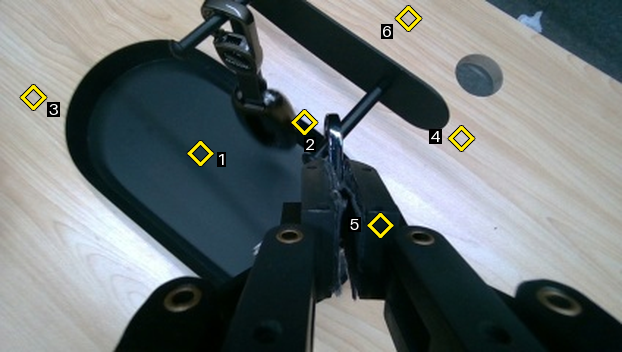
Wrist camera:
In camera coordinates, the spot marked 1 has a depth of 30.3 cm.
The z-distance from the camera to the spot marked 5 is 7.8 cm.
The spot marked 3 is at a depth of 31.5 cm.
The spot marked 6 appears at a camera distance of 34.5 cm.
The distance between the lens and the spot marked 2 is 29.0 cm.
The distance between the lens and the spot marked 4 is 31.7 cm.
